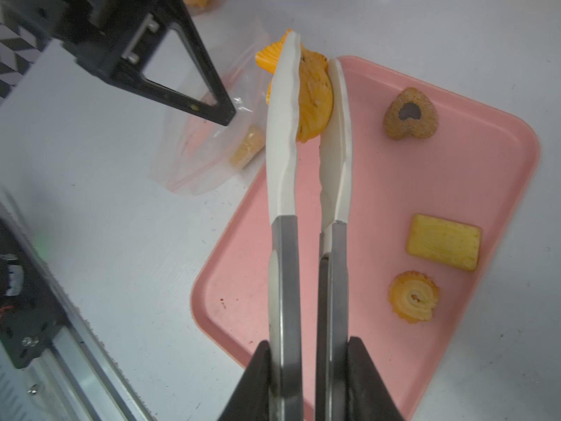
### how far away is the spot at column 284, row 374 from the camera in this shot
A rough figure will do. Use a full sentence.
From the viewpoint of this photo, the spot at column 284, row 374 is 7 centimetres away.

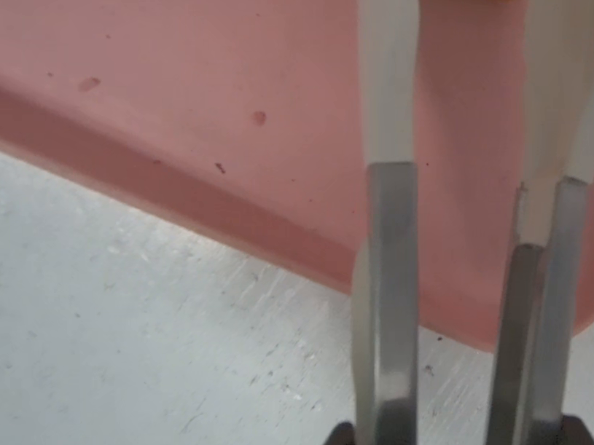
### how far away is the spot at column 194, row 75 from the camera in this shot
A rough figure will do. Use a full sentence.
From the viewpoint of this photo, the spot at column 194, row 75 is 12 centimetres away.

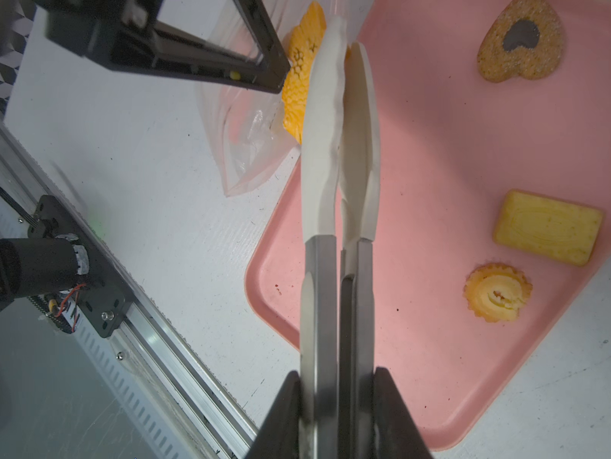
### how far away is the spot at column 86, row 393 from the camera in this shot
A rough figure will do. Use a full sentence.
From the viewpoint of this photo, the spot at column 86, row 393 is 35 centimetres away.

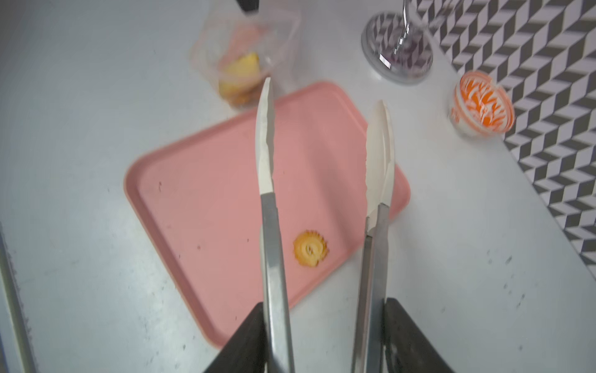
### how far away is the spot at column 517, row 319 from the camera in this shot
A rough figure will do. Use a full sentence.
From the viewpoint of this photo, the spot at column 517, row 319 is 33 centimetres away.

